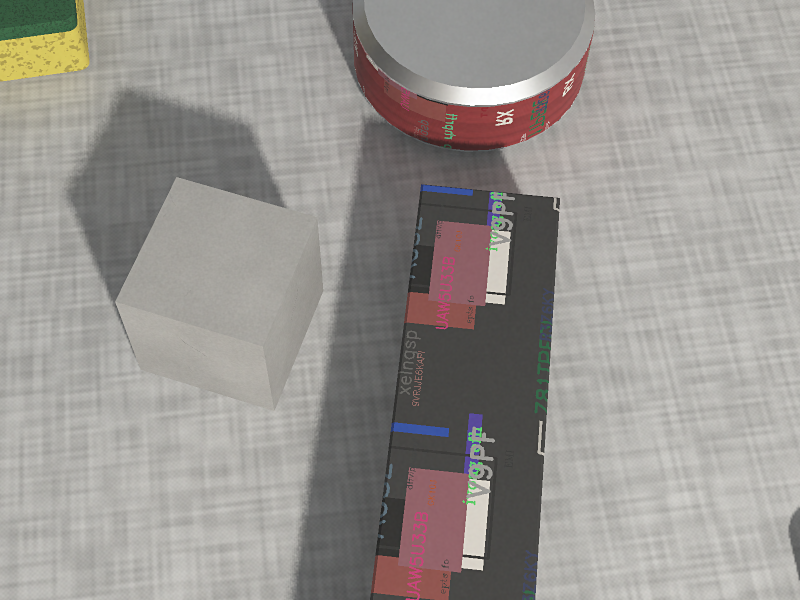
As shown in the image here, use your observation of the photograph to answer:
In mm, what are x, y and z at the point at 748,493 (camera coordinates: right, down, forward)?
(108, 60, 406)

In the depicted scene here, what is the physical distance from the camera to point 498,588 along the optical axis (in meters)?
0.355

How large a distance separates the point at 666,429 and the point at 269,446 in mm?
126

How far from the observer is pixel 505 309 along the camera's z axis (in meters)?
0.397

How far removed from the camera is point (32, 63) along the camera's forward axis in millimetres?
471

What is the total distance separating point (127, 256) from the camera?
444 millimetres

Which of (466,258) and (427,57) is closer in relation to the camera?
(466,258)

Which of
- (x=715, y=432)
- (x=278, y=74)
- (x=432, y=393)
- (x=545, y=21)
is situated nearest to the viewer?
(x=432, y=393)

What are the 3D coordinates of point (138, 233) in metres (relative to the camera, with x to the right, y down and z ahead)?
(-0.090, -0.023, 0.449)

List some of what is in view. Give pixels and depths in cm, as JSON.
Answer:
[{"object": "cube", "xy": [223, 292], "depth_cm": 38.5}]

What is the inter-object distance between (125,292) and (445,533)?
0.384 feet

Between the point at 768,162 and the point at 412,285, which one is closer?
the point at 412,285

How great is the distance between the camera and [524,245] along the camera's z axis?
40.7 centimetres

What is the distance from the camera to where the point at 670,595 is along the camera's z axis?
0.391 m

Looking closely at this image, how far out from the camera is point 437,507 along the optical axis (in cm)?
36.6

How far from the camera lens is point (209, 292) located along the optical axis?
385 mm

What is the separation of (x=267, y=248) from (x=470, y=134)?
0.097m
